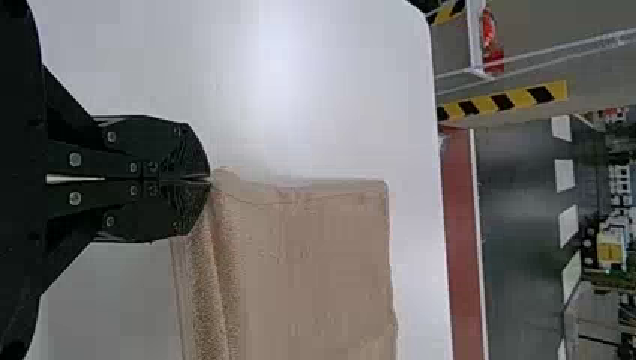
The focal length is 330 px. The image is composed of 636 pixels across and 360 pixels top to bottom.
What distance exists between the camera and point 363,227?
0.39 metres

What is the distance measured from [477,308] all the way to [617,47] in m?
2.12

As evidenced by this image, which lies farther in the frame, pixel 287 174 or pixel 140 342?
pixel 287 174

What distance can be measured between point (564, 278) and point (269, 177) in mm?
6792

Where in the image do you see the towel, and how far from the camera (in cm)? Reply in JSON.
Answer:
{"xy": [315, 255], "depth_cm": 33.8}

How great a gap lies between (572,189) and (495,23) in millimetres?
6232

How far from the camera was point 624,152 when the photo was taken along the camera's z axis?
10622mm

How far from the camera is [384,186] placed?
42.5 cm

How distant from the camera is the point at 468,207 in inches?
107.16

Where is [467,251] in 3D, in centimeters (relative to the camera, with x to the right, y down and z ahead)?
(121.6, 59.3, 263.9)

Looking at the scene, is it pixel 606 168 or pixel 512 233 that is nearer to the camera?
pixel 512 233

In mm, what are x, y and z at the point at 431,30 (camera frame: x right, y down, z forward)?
(740, -969, 2115)

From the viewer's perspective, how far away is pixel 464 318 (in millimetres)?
2532

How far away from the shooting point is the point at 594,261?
22.062ft

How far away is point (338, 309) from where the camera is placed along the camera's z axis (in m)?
0.36

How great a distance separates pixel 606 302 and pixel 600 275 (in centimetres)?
106.0

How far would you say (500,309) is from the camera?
3.12 metres

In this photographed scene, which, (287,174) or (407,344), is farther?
(407,344)
